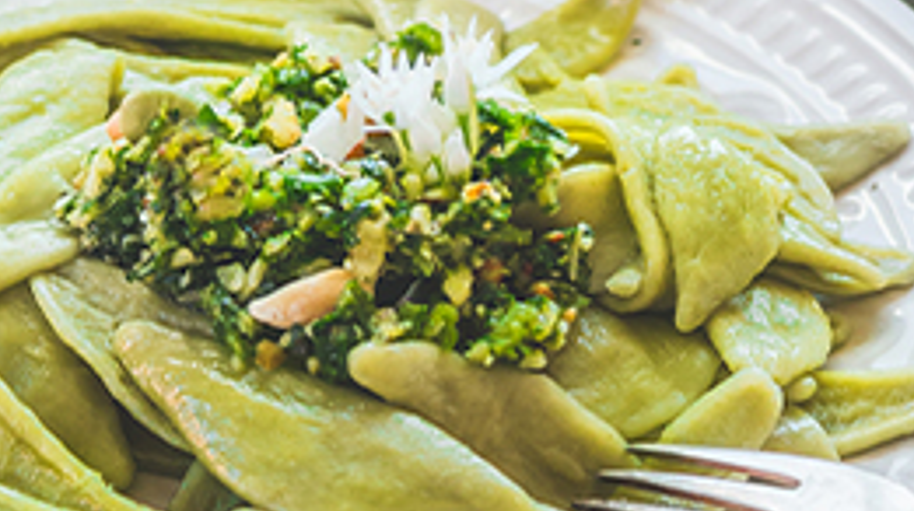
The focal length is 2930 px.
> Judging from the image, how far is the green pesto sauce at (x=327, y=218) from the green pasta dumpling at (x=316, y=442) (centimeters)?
3.7 cm
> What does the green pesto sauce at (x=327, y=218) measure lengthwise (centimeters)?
8.6 cm
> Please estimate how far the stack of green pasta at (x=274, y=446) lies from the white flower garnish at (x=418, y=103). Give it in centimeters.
6.2 cm
